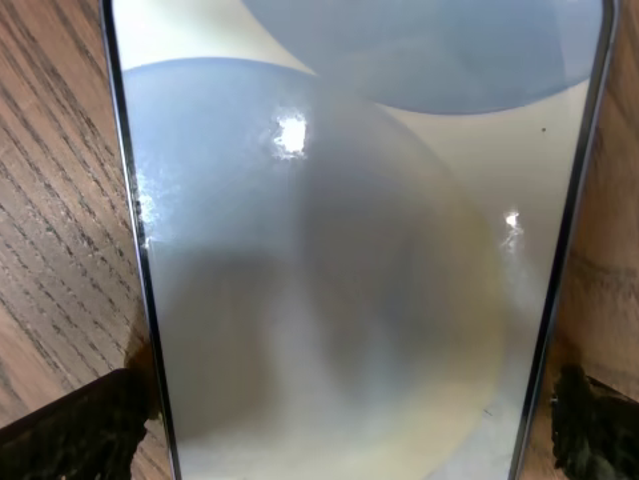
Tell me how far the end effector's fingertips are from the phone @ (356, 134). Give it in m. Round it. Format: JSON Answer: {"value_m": 0.06}
